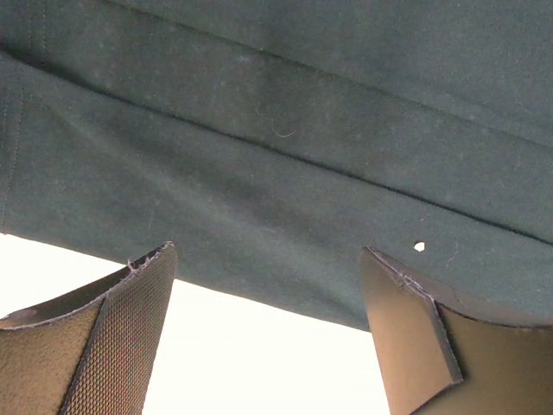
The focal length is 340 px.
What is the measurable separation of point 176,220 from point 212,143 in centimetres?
5.5

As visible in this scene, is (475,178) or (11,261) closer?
(475,178)

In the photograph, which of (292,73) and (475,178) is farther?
(475,178)

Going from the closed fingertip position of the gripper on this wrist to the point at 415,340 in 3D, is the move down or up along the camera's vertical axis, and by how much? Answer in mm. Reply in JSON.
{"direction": "down", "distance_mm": 18}

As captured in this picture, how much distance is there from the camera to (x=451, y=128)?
18.6 centimetres

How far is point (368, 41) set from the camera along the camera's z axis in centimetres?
16.6

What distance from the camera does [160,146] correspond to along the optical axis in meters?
0.19

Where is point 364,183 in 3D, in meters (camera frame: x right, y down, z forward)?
(0.051, -0.015, 0.200)

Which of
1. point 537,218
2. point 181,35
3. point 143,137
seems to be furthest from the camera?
point 537,218

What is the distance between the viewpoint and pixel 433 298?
87mm

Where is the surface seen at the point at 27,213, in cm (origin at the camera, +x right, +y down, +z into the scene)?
(-15.5, 0.3, 20.9)

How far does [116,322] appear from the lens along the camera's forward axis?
3.62 inches

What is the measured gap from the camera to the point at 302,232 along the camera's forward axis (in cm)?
21.4

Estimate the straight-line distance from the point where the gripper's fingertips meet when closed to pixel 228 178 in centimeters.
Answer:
6.6

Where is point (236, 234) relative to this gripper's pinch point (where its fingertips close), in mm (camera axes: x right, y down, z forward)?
(-23, -2, 66)

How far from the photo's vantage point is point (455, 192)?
0.20 meters

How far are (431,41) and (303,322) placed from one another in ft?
0.63

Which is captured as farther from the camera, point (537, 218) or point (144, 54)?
point (537, 218)

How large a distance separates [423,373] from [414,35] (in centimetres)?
15.3

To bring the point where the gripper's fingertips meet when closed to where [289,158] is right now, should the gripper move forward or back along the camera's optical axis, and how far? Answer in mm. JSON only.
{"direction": "forward", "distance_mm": 44}

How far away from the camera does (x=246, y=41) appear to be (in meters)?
0.17

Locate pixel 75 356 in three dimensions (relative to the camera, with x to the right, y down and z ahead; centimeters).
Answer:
(-4.4, 3.2, 7.3)

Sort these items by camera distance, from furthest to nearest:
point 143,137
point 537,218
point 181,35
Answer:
1. point 537,218
2. point 143,137
3. point 181,35

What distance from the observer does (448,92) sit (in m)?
0.18

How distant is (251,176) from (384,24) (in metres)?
0.10

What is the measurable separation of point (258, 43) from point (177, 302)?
176 millimetres

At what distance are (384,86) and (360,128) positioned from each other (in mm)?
24
